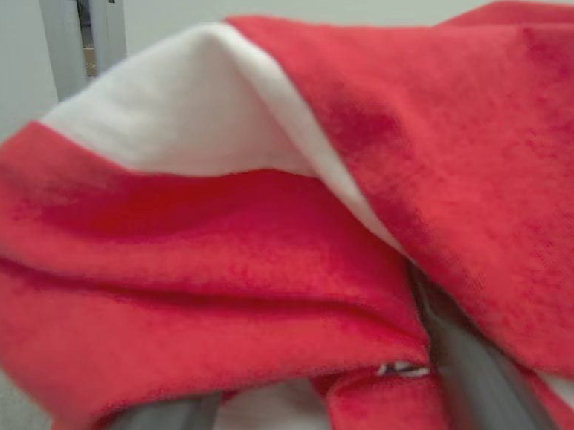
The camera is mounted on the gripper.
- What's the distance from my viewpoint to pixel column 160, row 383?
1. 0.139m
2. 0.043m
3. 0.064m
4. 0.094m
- 3
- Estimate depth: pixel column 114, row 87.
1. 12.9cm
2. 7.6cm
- 2
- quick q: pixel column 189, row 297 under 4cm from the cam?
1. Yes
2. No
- 2
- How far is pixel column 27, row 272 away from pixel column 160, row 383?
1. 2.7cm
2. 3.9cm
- 2
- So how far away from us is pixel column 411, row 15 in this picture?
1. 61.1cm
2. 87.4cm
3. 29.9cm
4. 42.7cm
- 1
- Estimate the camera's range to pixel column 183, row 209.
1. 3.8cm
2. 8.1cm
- 2
